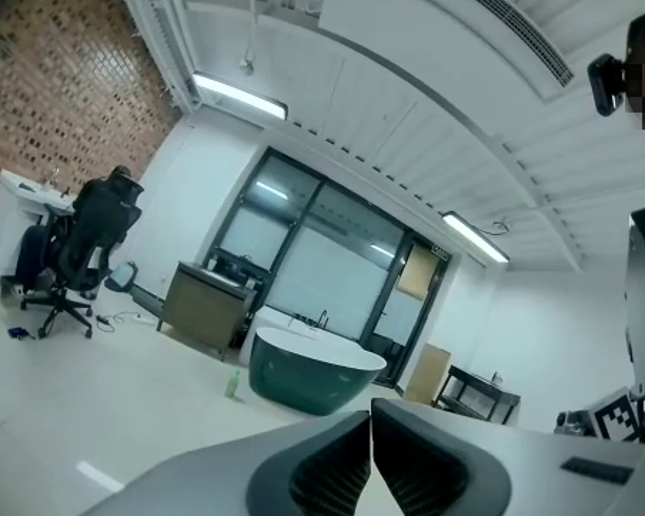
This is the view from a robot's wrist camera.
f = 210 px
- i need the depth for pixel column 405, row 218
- 3.16 m
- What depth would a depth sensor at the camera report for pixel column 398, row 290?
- 3.23 m
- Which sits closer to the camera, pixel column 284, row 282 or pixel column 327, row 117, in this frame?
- Pixel column 327, row 117
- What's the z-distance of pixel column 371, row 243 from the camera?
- 3.26 m
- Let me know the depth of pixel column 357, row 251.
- 3.21 m
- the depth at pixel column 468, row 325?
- 2.86 m
